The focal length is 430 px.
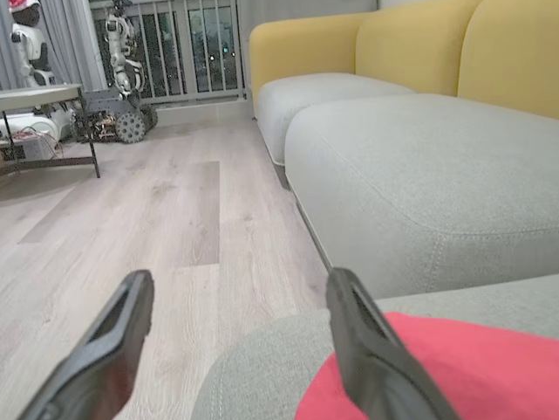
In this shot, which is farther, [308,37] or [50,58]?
[50,58]

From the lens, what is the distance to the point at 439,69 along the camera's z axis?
5.406ft

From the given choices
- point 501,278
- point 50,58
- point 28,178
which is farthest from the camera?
point 50,58

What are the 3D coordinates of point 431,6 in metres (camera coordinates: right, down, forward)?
(0.579, -0.780, 1.739)

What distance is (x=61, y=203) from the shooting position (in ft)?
6.051

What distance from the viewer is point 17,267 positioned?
1302 millimetres

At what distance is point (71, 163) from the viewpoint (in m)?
2.245

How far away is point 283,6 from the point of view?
325.2 cm

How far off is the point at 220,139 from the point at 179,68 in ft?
3.907

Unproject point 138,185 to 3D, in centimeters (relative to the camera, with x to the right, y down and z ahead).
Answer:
(-66.5, -11.3, 201.3)

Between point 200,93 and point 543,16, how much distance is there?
2.936 meters

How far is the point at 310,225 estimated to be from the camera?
1.248 meters

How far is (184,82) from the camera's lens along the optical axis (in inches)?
144.66

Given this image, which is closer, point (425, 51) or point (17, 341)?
point (17, 341)

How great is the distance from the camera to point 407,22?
188.2 centimetres

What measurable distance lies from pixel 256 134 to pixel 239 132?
0.552 feet

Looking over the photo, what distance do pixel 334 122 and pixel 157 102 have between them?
2822 mm

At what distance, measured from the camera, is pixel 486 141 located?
0.840 meters

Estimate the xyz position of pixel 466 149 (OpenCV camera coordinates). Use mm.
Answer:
(330, -106, 810)

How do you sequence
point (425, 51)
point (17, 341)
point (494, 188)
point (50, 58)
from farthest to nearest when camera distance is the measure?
point (50, 58) > point (425, 51) > point (17, 341) > point (494, 188)

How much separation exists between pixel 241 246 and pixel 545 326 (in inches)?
40.72

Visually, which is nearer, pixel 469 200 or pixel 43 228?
pixel 469 200

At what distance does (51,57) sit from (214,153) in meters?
1.762
